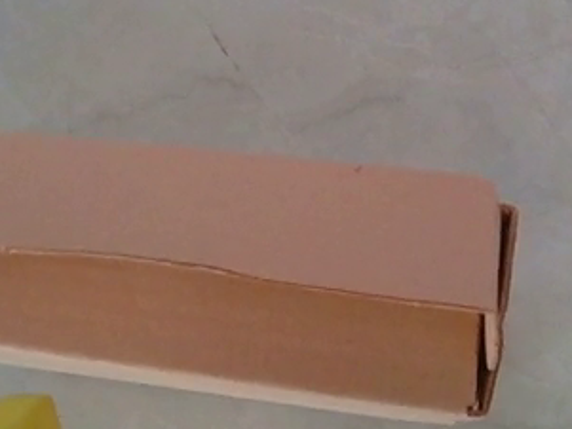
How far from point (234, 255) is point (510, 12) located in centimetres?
16.6

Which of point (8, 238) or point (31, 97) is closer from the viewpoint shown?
point (8, 238)

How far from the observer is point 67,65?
0.936 ft

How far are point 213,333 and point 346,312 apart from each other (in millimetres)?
26

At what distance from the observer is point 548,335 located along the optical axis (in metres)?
0.237

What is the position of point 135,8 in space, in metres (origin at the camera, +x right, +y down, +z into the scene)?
(-0.058, -0.080, 0.284)

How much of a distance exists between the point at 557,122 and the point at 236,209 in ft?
0.473

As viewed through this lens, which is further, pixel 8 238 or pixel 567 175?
pixel 567 175

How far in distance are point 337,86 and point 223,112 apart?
0.042 meters

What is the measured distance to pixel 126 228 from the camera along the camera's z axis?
0.478 feet

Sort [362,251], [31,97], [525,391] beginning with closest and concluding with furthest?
[362,251] → [525,391] → [31,97]

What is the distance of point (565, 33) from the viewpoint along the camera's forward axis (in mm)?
251

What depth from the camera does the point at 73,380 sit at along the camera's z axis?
26.5cm

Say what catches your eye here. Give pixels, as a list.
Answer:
- paper box [145,262]

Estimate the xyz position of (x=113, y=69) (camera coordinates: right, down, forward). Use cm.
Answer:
(-6.5, -5.5, 28.1)

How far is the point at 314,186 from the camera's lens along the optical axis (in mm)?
152

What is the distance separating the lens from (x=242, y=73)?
0.889 feet

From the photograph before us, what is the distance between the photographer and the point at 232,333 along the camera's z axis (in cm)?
14.6
